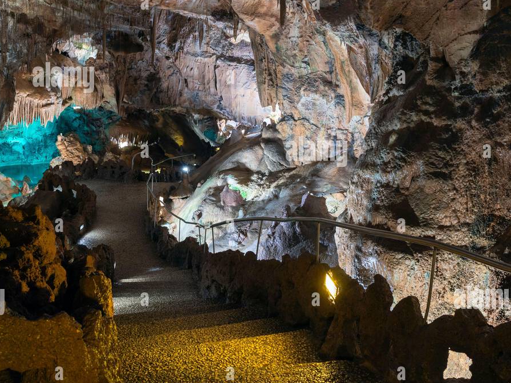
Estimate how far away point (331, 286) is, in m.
3.68
